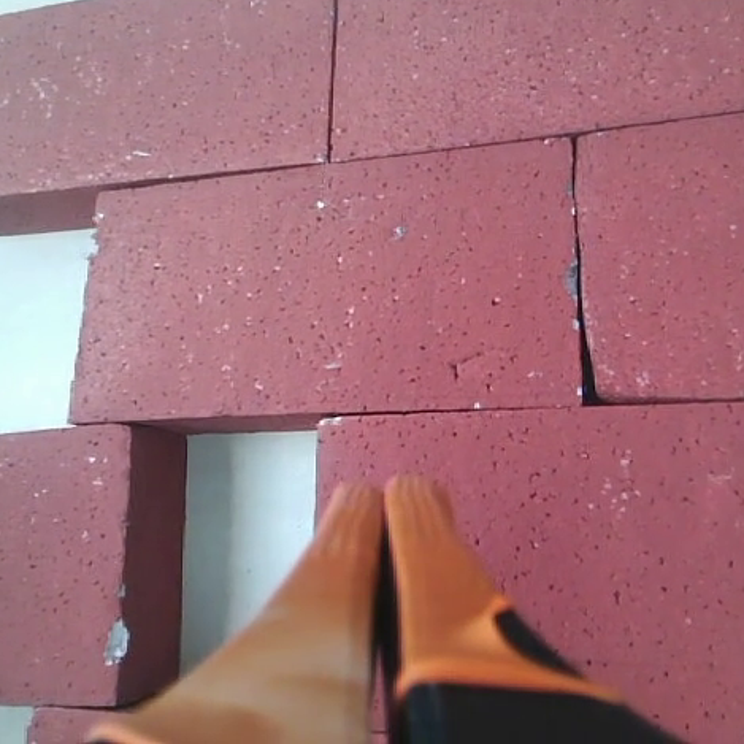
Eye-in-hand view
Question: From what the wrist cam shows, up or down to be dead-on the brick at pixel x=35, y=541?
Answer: down

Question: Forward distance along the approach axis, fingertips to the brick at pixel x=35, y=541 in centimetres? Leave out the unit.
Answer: 20.4

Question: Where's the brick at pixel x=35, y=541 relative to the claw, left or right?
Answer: left

